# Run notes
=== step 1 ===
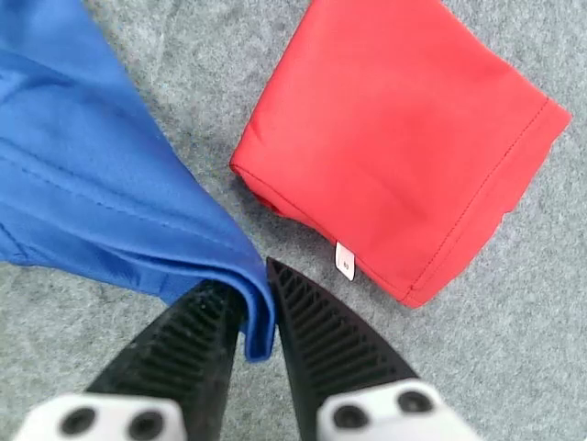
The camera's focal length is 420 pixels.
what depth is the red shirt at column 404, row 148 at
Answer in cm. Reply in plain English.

Looking through the camera, the red shirt at column 404, row 148 is about 22.0 centimeters away.

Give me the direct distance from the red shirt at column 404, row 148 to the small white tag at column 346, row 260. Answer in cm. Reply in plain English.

distance from the red shirt at column 404, row 148 to the small white tag at column 346, row 260 is roughly 6.7 centimeters

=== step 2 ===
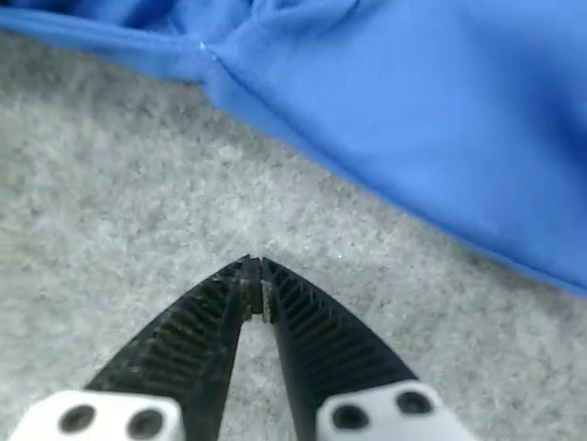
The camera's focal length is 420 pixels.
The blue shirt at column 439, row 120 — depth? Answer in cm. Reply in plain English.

The blue shirt at column 439, row 120 is at a depth of 12.0 centimeters.

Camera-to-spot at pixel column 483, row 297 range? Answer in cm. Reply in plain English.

The depth at the spot at pixel column 483, row 297 is 13.3 centimeters.

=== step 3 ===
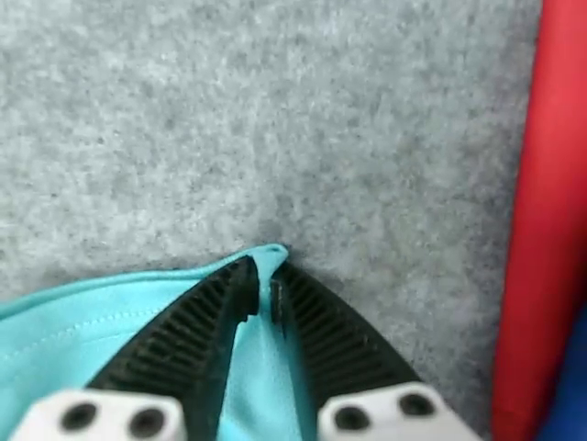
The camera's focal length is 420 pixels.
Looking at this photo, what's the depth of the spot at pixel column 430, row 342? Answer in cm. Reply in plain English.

From the lens, the spot at pixel column 430, row 342 is about 12.7 centimeters away.

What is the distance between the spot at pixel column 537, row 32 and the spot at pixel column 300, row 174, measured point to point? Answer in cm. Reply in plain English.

Measured point to point, the spot at pixel column 537, row 32 and the spot at pixel column 300, row 174 are 6.6 centimeters apart.

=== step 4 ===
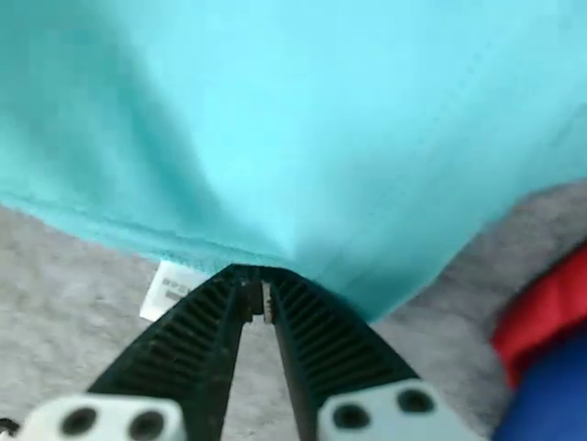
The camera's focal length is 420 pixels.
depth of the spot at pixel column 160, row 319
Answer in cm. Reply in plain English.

The spot at pixel column 160, row 319 lies at roughly 10.1 centimeters from the camera.

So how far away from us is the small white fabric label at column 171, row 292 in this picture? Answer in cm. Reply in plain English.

The small white fabric label at column 171, row 292 has a depth from the camera of 14.2 centimeters.

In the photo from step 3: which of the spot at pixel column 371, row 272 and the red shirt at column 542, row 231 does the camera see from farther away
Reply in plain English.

From the camera's viewpoint, the farther of the spot at pixel column 371, row 272 and the red shirt at column 542, row 231 is the spot at pixel column 371, row 272.

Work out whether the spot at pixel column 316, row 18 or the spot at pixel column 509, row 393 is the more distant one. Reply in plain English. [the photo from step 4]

Measured from the camera, the farther of the spot at pixel column 316, row 18 and the spot at pixel column 509, row 393 is the spot at pixel column 509, row 393.

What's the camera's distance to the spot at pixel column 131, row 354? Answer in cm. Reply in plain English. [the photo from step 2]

The distance between the lens and the spot at pixel column 131, row 354 is 9.0 centimeters.

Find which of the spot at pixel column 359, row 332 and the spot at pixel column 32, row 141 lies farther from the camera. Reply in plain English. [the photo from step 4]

When the spot at pixel column 359, row 332 and the spot at pixel column 32, row 141 are compared by camera distance, the farther is the spot at pixel column 32, row 141.

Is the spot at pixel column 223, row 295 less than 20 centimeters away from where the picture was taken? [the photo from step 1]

Yes.

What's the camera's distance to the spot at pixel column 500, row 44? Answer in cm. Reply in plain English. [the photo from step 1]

The range from the camera to the spot at pixel column 500, row 44 is 25.7 centimeters.

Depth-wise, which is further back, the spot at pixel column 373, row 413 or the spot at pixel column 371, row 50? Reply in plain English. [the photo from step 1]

Between the spot at pixel column 373, row 413 and the spot at pixel column 371, row 50, the one lying at greater depth is the spot at pixel column 371, row 50.

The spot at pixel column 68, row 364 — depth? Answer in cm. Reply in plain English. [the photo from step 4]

The spot at pixel column 68, row 364 lies at roughly 17.5 centimeters from the camera.

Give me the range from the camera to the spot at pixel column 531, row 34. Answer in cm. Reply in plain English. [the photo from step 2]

The depth at the spot at pixel column 531, row 34 is 11.4 centimeters.

